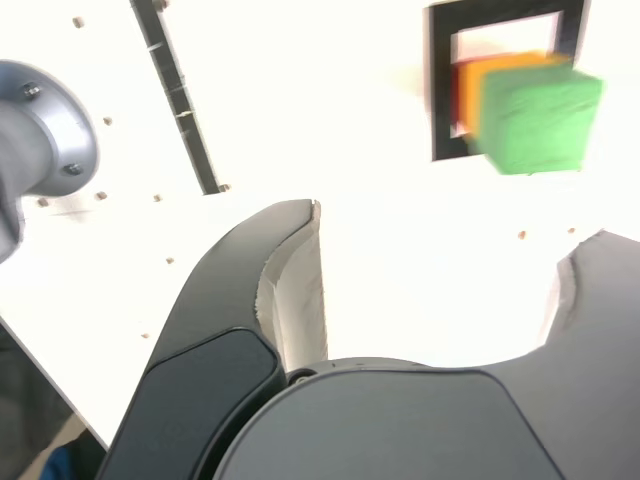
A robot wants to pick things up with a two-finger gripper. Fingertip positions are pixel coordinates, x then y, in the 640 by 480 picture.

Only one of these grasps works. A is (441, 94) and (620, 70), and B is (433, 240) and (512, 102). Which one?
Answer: A

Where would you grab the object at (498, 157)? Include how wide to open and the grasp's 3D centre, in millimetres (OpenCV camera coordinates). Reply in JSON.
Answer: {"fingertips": [[474, 187], [584, 20]], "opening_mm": 86, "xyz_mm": [102, -63, 192]}

